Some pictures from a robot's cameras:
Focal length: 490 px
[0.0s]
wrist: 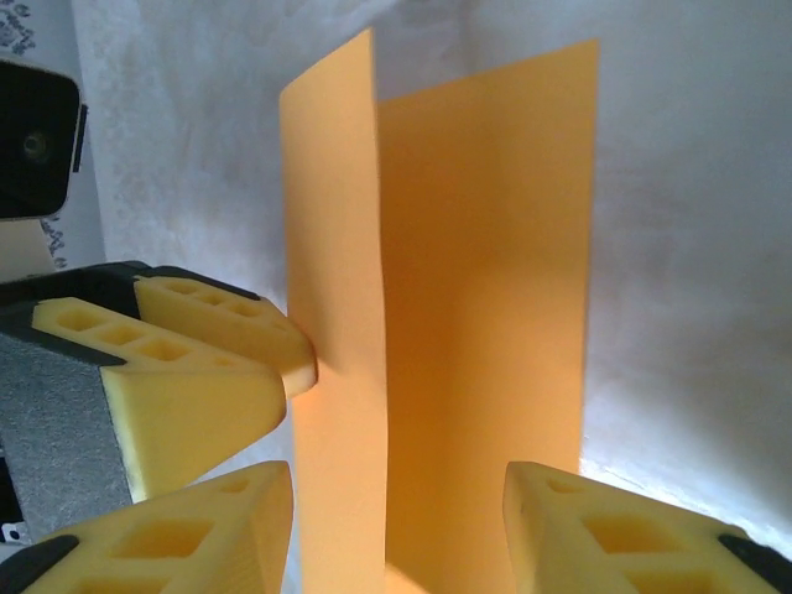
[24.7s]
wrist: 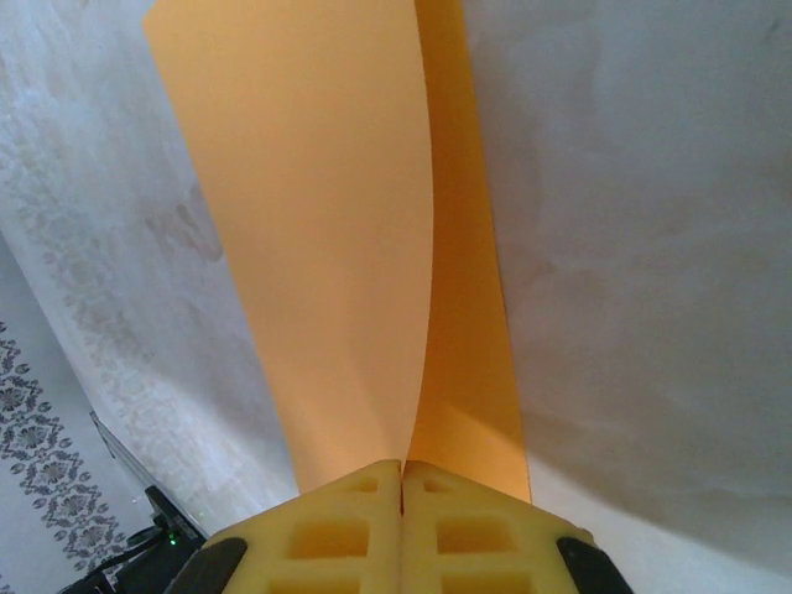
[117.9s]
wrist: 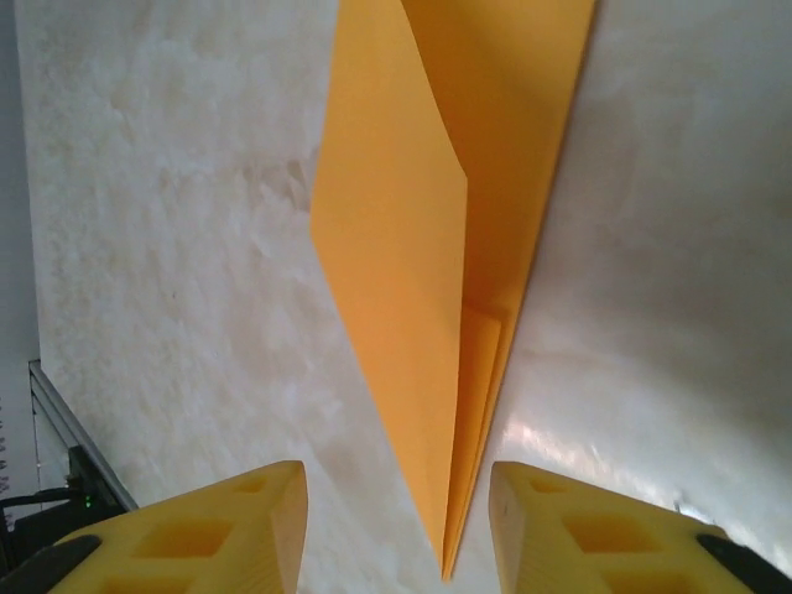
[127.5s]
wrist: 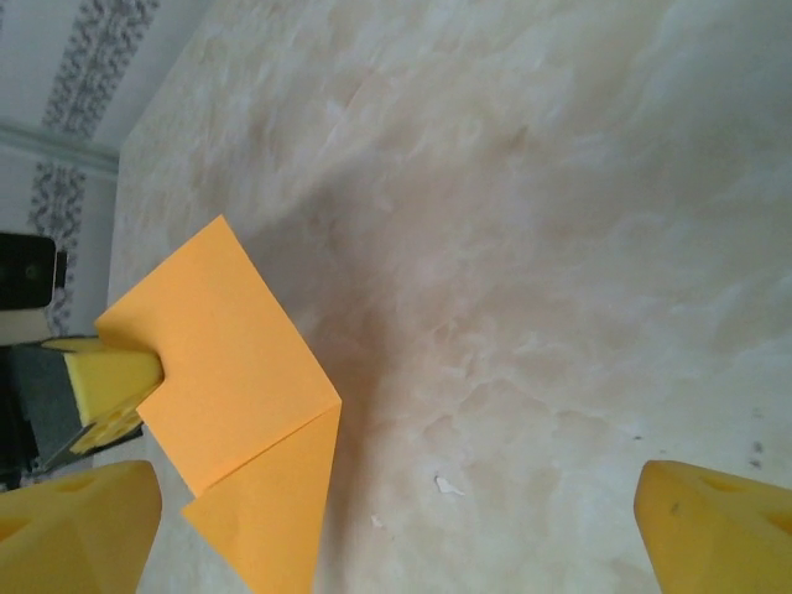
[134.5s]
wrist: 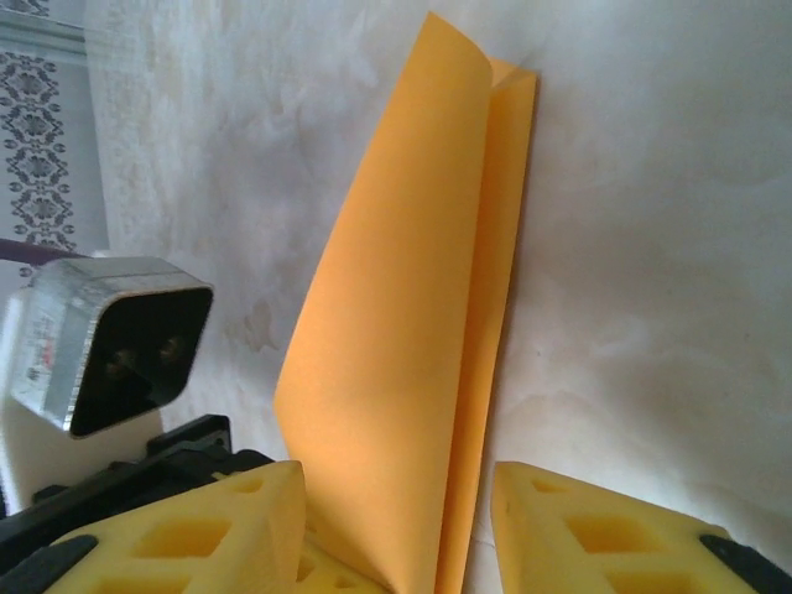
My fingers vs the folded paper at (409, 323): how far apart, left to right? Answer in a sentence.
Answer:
The lateral offset of the folded paper at (409, 323) from the gripper fingertips is 0.2 cm to the right.
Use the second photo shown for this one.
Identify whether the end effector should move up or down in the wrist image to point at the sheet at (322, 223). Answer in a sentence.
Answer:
In the wrist camera image, pointing straight at the sheet at (322, 223) requires the gripper to move up.
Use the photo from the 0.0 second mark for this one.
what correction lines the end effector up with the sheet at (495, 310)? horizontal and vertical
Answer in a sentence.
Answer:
For the TCP to aim directly at the sheet at (495, 310), the required in-plane correction is 2.7 cm to the right and 1.2 cm up.
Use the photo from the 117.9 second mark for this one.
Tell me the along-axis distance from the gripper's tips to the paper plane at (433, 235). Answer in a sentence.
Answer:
In the gripper's forward direction, the gap from the tips to the paper plane at (433, 235) measures 7.5 cm.
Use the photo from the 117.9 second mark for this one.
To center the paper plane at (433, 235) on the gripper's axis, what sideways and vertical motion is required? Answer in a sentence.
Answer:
You point straight at the paper plane at (433, 235) after moving 1.1 cm to the right and 2.6 cm up.
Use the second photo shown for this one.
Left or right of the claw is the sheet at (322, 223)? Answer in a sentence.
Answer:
To line up with the sheet at (322, 223), the gripper must shift left.
